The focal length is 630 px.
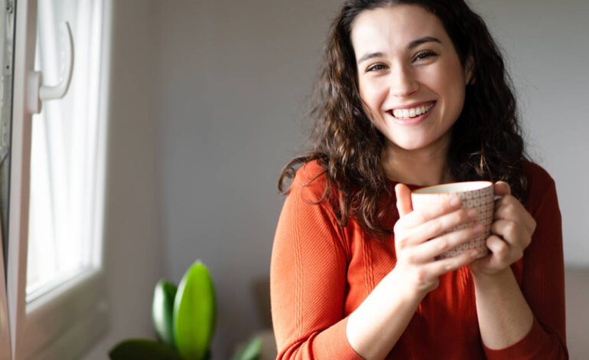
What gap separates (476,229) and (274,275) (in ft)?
1.35

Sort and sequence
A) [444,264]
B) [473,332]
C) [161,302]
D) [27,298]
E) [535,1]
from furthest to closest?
[535,1] → [161,302] → [27,298] → [473,332] → [444,264]

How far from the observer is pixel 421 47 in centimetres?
109

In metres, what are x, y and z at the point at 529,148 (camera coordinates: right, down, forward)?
(0.94, -0.12, 2.50)

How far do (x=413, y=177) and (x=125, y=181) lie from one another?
4.23 ft

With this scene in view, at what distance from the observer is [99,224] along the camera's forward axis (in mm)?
1957

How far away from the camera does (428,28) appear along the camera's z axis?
1.11 meters

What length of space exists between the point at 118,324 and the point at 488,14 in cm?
182

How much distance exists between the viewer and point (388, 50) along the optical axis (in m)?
1.08

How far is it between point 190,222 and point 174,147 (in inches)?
12.6

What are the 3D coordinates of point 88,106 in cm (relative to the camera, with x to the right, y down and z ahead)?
(-63, -22, 192)

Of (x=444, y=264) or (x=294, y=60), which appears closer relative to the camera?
(x=444, y=264)

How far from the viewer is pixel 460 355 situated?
3.49ft

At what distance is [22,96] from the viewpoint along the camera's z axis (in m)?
1.26

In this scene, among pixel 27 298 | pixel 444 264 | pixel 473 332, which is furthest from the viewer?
pixel 27 298

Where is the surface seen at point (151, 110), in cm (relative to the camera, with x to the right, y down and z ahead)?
(-57, -28, 250)

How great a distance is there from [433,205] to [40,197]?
1.22 metres

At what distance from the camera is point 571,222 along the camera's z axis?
2518mm

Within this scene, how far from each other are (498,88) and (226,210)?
61.8 inches

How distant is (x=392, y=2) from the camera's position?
44.0 inches

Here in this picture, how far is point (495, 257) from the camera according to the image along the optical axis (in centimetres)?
82

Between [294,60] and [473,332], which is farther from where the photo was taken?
[294,60]

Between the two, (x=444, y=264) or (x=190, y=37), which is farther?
(x=190, y=37)
